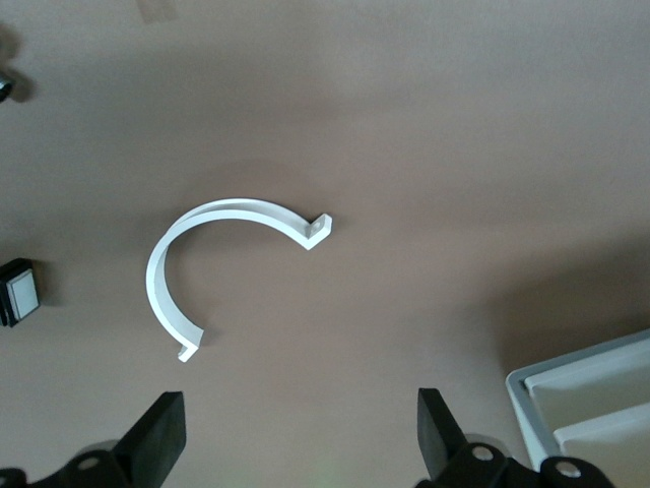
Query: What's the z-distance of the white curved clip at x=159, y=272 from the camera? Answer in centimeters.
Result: 33.8 cm
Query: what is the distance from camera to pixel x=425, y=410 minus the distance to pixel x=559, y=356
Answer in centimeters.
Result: -28.4 cm
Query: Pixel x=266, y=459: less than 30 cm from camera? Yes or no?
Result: no
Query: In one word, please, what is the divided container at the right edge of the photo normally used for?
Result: Storage
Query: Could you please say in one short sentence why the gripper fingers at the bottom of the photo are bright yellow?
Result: The gripper fingers are actually black, not bright yellow.
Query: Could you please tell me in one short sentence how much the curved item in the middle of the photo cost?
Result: I'm afraid I can't tell its price from the photo.
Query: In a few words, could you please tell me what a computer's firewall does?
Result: Filters network traffic
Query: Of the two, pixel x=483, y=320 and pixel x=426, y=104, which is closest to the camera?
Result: pixel x=426, y=104
